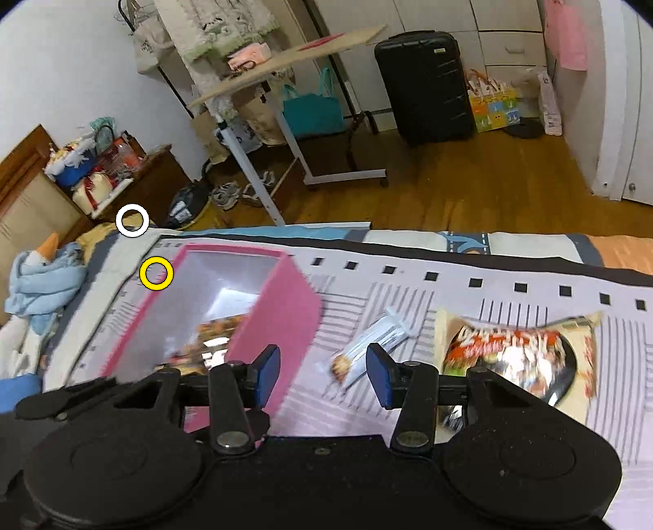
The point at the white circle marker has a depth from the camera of 1.00 m.
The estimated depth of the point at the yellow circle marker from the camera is 0.60 m.
